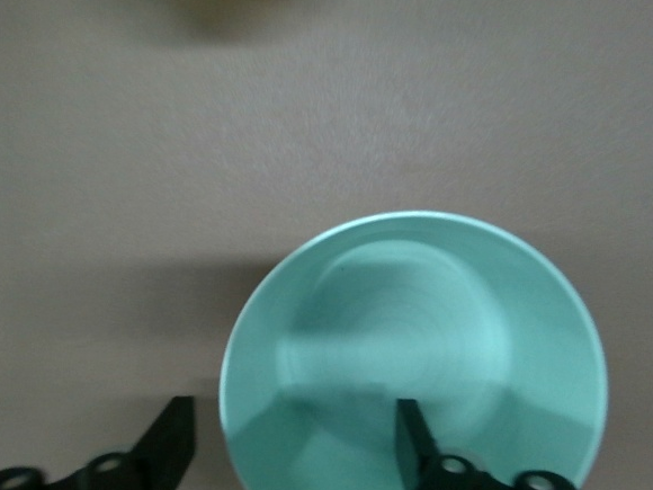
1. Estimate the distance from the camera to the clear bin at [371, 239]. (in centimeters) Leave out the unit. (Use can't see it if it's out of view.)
can't see it
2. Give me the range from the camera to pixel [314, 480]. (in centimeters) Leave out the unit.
15.0
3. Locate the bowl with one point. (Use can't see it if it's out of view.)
[416, 346]
